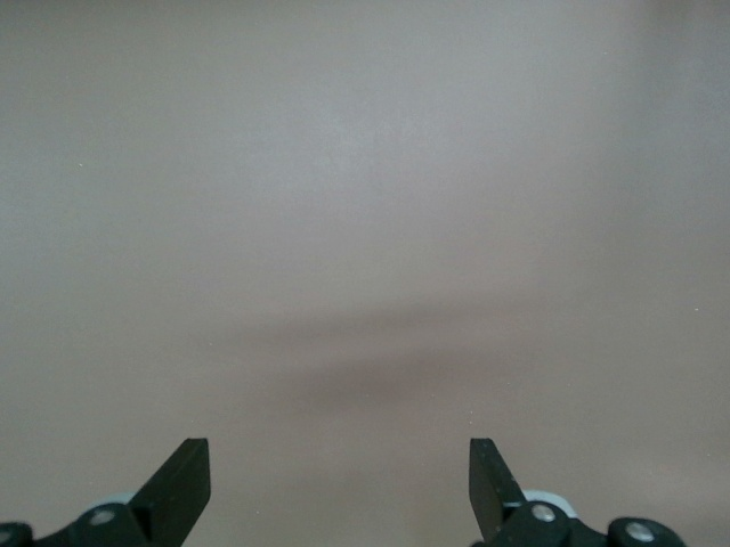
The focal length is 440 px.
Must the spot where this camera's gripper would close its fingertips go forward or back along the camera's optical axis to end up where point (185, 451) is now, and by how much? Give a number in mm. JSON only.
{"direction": "back", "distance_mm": 21}

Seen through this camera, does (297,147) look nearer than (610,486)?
Yes

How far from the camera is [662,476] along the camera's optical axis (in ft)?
2.13

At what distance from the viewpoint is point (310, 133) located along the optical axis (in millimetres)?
563

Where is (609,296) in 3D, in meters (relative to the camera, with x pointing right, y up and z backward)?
(0.331, -0.025, -0.604)

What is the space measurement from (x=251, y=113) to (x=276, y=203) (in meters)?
0.12

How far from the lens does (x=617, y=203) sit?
58.4 cm

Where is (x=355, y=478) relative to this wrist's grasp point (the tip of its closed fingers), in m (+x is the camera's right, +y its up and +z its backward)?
(-0.009, -0.228, -0.476)

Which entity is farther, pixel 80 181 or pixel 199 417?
pixel 199 417

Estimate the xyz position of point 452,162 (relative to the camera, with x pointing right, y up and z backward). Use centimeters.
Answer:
(10.8, 15.0, -57.2)

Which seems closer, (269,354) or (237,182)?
(237,182)

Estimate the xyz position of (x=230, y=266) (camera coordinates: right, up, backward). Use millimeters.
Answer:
(-183, 17, -589)

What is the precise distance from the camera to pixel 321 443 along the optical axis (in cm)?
63.1

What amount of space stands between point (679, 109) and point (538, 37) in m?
0.21

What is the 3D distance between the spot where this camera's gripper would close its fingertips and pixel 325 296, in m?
0.44

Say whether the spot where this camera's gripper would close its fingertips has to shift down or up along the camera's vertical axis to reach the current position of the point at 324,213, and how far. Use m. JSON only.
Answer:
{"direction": "up", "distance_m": 0.147}

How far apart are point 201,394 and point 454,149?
479mm

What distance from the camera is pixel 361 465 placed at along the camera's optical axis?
0.64 meters

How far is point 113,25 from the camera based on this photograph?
1.768 ft

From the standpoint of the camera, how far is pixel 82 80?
54.8 centimetres

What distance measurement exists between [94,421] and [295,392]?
0.29 meters

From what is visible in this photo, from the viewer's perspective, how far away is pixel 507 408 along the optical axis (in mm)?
627

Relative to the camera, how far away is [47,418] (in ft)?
2.03

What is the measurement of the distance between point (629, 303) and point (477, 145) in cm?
30.4

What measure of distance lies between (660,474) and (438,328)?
1.327 ft
